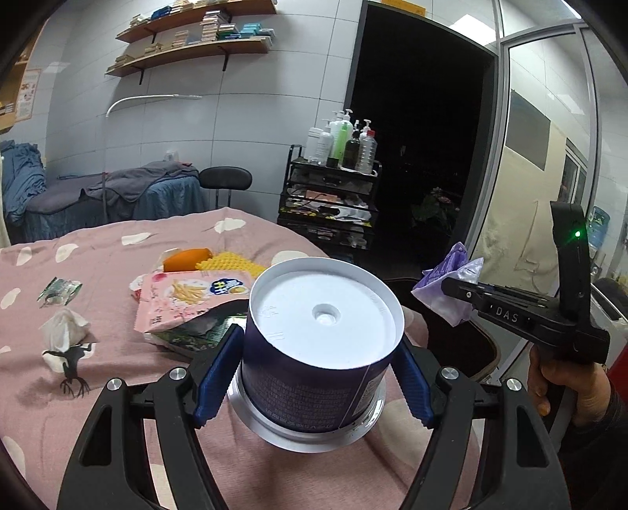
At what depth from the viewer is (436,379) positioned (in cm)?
6.9

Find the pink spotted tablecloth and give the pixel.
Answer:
(68, 421)

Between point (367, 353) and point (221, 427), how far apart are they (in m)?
0.125

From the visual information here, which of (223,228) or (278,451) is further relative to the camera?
(223,228)

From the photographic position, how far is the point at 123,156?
120.7 centimetres

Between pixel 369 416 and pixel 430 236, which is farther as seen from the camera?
pixel 430 236

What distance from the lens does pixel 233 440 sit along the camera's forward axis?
0.118 metres

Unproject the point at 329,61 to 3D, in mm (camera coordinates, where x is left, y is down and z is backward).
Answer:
(-80, -1131, -994)

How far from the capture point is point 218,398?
7.5cm

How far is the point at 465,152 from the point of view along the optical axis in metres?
2.087

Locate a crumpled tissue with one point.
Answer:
(63,329)

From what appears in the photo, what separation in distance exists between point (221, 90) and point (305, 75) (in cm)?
49.5

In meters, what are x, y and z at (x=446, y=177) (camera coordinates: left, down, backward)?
(-1.504, -0.979, -2.335)

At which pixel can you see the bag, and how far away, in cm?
(448, 274), 22.2 cm

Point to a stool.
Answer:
[225,179]

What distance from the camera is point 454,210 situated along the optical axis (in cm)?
207.5

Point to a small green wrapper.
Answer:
(59, 290)

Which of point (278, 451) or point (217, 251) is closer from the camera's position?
point (278, 451)

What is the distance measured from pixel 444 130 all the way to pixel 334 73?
1590mm

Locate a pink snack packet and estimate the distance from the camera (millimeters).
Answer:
(184,297), 206 millimeters

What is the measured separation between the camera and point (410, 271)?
2231mm

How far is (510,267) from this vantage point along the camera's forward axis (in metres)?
1.505

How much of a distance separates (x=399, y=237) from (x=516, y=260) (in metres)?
1.586
